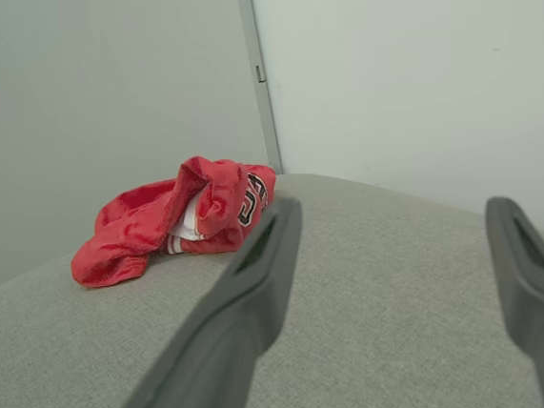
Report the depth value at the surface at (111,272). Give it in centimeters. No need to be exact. 49 centimeters
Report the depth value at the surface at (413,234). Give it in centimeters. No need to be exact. 46 centimeters
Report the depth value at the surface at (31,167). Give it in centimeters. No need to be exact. 83 centimeters
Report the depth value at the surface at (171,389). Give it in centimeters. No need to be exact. 7 centimeters
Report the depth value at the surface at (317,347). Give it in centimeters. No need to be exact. 33 centimeters
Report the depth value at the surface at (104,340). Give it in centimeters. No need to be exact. 40 centimeters
